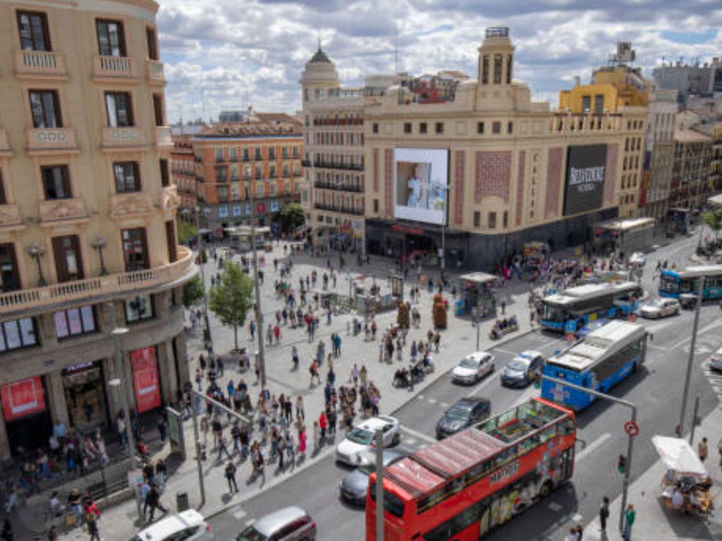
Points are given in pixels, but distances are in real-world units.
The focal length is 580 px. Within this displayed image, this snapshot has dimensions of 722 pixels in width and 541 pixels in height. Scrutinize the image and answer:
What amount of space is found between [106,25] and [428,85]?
5183 cm

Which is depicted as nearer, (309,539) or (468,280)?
(309,539)

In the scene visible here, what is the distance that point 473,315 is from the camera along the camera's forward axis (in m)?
47.1

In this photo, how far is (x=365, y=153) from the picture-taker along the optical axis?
68.4m

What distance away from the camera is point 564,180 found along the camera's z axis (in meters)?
68.4

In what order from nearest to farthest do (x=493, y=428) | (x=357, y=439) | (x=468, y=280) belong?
(x=493, y=428), (x=357, y=439), (x=468, y=280)

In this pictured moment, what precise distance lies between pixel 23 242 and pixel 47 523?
39.5ft

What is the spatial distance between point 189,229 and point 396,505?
44301 millimetres

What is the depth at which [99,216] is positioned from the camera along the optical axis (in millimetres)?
27776

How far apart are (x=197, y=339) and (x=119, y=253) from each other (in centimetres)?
1609

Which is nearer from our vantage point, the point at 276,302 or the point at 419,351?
the point at 419,351

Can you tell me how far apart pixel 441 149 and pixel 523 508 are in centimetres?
4442

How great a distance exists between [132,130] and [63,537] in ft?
58.8

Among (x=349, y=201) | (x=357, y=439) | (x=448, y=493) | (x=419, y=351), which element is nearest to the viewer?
(x=448, y=493)

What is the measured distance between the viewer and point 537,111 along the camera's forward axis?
60.5 m

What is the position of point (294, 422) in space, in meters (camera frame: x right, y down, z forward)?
(-3.53, 8.12, 30.80)

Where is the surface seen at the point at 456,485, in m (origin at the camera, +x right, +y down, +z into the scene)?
(3.21, 7.21, 19.38)

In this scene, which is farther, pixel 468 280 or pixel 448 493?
pixel 468 280

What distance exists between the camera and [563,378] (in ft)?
99.0

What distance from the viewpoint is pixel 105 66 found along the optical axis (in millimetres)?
26651

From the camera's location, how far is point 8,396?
2645 centimetres

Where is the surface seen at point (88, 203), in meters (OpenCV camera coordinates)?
(-12.87, -3.16, 27.32)

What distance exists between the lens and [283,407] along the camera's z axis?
30452 mm
